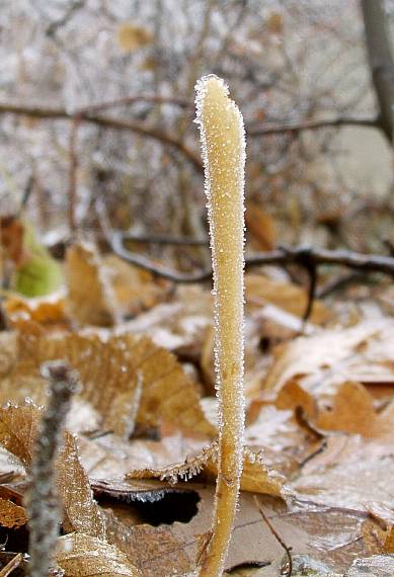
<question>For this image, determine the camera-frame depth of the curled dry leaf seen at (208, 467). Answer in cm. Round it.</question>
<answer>21 cm or so.</answer>
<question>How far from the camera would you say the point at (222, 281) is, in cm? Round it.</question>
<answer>Roughly 17 cm.</answer>
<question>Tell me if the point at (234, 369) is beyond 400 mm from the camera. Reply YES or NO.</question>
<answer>NO</answer>
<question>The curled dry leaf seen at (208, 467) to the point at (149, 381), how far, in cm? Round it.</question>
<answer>roughly 7 cm</answer>
